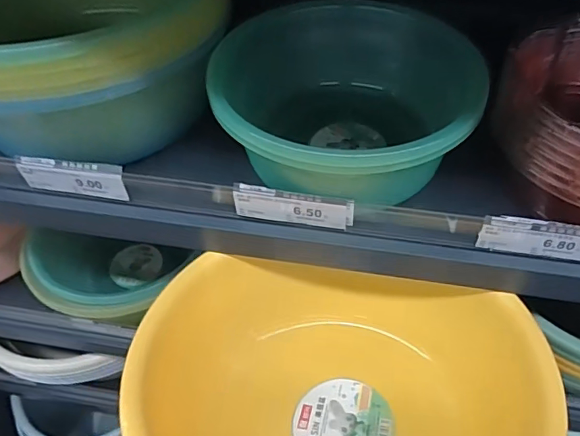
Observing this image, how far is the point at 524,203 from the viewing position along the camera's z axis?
440 millimetres

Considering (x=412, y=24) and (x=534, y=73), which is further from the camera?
(x=412, y=24)

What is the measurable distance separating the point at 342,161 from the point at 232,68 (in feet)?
0.469

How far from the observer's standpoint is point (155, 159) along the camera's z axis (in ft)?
1.703

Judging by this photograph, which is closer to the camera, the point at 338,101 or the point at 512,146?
the point at 512,146

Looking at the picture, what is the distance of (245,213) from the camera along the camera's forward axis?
0.449m

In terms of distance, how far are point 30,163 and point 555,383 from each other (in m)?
0.482

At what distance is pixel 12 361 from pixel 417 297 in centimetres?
74.9

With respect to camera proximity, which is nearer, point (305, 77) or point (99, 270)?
point (305, 77)

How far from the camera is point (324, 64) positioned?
0.483 metres

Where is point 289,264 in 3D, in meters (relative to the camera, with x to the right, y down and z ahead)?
(0.000, 0.049, 0.512)

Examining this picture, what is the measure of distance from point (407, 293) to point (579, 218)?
17.7cm

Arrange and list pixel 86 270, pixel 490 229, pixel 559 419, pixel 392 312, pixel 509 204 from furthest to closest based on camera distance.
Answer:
1. pixel 86 270
2. pixel 392 312
3. pixel 509 204
4. pixel 490 229
5. pixel 559 419

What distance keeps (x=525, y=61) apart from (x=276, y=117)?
0.236 meters

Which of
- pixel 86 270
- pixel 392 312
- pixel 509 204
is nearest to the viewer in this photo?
pixel 509 204

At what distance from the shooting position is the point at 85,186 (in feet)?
1.542

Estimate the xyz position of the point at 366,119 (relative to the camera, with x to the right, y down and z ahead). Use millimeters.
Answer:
(83, -107, 523)

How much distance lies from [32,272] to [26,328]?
278 millimetres

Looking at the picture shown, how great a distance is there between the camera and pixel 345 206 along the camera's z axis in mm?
415

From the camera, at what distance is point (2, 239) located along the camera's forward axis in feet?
2.306

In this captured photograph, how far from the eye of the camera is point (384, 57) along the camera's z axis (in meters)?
0.474

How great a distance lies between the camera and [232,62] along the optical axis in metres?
0.449

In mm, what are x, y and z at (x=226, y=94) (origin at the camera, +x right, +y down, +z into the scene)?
(-57, -114, 455)
